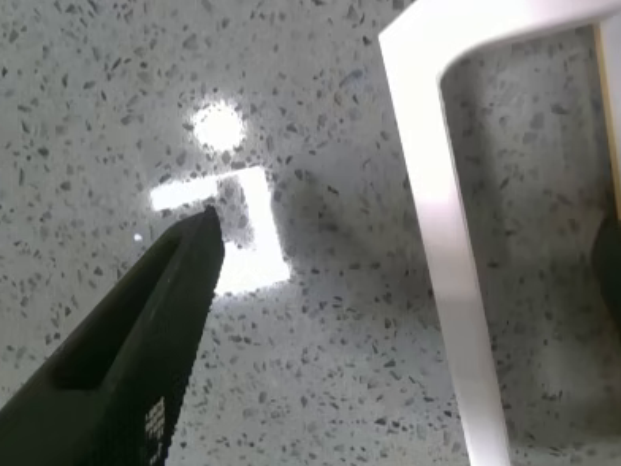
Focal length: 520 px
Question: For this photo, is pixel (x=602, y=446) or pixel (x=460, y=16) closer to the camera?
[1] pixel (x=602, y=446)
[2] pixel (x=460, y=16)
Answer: 2

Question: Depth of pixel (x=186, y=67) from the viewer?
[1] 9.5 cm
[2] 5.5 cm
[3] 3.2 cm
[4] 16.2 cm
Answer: 4

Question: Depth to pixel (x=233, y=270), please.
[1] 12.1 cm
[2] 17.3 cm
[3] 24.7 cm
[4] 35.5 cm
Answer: 2

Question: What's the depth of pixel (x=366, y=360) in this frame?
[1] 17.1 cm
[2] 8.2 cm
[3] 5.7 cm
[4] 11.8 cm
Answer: 1

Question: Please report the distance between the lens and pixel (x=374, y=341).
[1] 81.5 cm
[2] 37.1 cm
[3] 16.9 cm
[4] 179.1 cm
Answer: 3

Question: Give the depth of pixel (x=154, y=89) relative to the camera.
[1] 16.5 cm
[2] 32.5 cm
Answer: 1

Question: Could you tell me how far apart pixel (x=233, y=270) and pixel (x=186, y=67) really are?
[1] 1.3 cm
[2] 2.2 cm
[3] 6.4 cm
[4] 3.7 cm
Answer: 3

